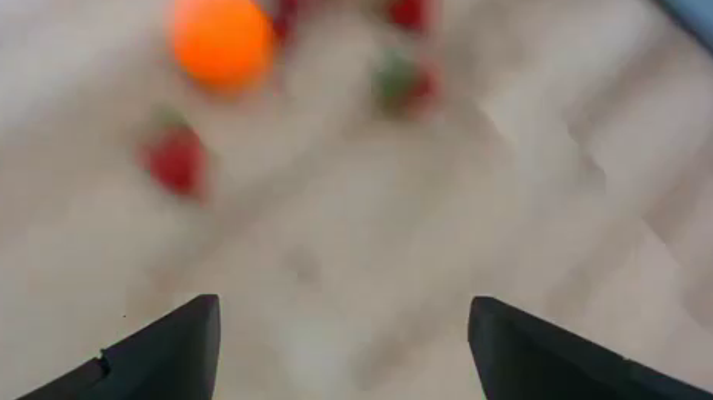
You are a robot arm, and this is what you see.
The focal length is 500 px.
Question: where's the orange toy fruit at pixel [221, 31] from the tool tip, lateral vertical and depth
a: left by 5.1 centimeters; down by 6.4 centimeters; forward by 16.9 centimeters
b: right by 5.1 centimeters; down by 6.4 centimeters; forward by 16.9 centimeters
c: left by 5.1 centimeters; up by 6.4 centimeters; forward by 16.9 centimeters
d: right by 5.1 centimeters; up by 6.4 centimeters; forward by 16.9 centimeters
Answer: c

